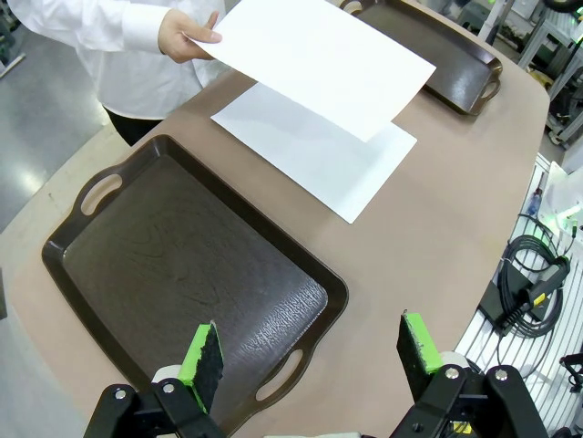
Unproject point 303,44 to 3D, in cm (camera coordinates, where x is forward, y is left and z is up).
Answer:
(39.3, -1.9, 23.4)

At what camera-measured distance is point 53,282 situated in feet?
1.370

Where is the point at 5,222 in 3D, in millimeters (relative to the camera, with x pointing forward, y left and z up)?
(1356, 1603, -4)

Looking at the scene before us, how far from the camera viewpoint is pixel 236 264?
0.444m

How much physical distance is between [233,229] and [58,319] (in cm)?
31.0

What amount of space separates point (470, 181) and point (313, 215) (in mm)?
296

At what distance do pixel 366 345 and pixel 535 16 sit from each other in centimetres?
395.6

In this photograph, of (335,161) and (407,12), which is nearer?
(335,161)

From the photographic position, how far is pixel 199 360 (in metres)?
0.108

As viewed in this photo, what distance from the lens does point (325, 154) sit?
20.56 inches

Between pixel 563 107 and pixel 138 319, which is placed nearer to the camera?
pixel 138 319

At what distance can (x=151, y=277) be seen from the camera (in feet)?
1.407

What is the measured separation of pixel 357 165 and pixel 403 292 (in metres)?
0.211

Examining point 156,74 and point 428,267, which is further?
point 156,74

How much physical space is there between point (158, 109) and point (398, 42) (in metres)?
0.563

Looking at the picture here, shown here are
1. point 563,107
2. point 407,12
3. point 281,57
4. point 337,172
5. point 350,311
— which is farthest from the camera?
point 563,107

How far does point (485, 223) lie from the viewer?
0.493 meters

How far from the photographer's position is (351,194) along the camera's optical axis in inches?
19.56

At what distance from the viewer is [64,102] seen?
1679 millimetres

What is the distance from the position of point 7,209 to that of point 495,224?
2.158 m

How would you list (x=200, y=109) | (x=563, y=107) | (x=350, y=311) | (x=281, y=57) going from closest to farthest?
(x=281, y=57) → (x=350, y=311) → (x=200, y=109) → (x=563, y=107)

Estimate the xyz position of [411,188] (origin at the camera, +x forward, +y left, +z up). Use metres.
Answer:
(0.508, -0.197, 0.054)

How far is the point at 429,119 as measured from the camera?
57.0 centimetres
